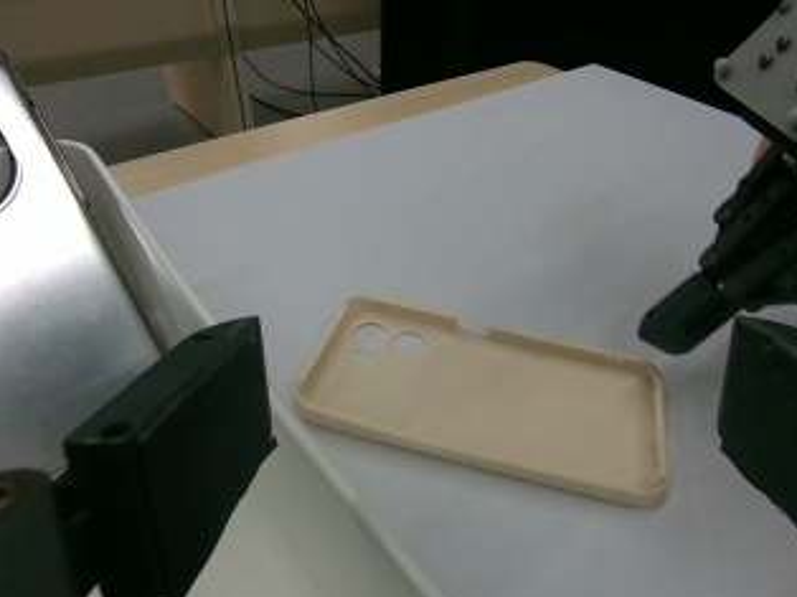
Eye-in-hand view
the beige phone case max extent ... 0.17 m
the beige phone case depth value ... 0.27 m
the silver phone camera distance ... 0.22 m
